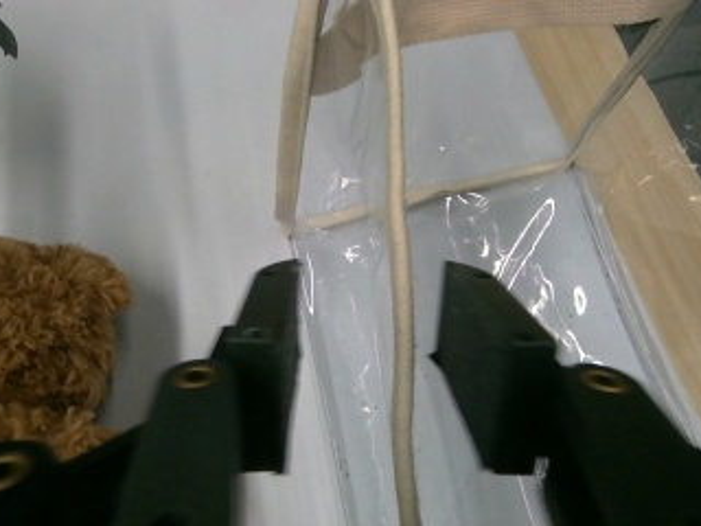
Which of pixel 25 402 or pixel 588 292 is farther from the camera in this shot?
pixel 588 292

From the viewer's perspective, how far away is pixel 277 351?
7.4 cm

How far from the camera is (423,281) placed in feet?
1.001

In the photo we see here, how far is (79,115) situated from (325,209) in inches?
8.10

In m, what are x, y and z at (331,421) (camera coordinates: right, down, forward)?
(-0.011, 0.092, 0.276)

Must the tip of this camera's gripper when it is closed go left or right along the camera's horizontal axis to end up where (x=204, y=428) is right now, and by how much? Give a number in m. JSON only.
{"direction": "left", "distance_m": 0.021}

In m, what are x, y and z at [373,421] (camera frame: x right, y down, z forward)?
(0.013, 0.092, 0.276)

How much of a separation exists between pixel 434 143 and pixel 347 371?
6.71 inches

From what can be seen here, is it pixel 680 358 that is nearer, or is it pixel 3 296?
pixel 3 296

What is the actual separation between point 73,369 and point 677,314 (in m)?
0.335

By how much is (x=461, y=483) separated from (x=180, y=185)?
0.260 metres

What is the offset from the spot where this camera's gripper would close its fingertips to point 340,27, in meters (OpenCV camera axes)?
(-0.006, -0.084, 0.043)

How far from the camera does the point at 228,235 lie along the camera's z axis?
31.7cm

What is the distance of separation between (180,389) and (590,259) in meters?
0.301

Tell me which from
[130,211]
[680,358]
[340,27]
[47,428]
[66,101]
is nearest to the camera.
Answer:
[340,27]

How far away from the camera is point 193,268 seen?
0.309 m

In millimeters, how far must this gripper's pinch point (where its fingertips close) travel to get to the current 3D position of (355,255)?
199

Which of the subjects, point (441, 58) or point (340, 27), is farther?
point (441, 58)

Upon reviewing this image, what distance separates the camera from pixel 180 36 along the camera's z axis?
37.5 centimetres

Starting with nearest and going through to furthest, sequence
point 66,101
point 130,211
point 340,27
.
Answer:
point 340,27 → point 130,211 → point 66,101

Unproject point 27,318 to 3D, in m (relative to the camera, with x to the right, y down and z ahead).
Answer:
(-0.143, 0.025, 0.202)

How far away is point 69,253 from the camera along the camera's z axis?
24.4 centimetres

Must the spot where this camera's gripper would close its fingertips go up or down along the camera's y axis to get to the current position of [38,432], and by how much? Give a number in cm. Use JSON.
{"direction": "down", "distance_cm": 6.3}

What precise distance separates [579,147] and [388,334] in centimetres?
18.5

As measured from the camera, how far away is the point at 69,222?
320mm

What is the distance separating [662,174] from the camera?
332 mm

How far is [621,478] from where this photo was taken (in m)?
0.053
